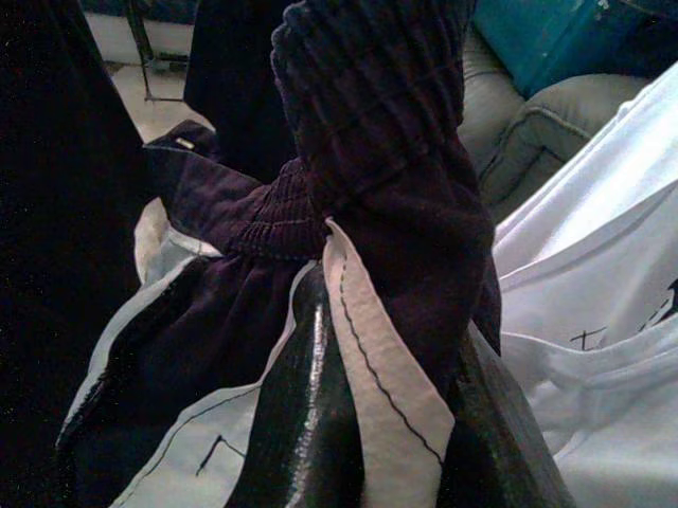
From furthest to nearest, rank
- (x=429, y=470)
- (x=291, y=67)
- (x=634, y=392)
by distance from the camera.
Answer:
(x=634, y=392), (x=291, y=67), (x=429, y=470)

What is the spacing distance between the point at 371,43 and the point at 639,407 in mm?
266

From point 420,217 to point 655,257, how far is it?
0.291 meters

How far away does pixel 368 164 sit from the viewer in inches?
2.93

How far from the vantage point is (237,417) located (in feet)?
0.308

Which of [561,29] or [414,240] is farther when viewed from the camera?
[561,29]

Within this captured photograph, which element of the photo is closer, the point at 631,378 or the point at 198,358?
the point at 198,358

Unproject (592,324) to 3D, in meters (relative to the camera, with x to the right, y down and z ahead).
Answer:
(0.187, 0.057, 0.318)

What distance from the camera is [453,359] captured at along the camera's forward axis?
62 mm

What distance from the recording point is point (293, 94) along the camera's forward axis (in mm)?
81

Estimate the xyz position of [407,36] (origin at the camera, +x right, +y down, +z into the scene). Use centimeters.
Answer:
(1.2, -3.6, 7.4)

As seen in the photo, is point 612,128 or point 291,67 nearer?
point 291,67

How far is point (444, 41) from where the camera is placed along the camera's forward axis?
76mm

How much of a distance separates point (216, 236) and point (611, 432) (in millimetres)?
253

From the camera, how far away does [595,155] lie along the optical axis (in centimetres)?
35.4

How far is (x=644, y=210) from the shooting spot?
0.978 feet

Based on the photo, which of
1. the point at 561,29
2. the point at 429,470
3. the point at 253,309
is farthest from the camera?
the point at 561,29

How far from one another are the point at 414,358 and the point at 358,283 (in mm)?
13

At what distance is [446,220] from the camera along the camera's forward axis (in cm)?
6.7

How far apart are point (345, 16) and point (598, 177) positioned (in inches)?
13.70

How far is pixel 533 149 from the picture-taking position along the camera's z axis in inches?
25.52

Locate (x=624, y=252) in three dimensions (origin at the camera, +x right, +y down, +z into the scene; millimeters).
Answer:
(203, 4, 306)

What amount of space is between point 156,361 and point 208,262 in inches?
1.26
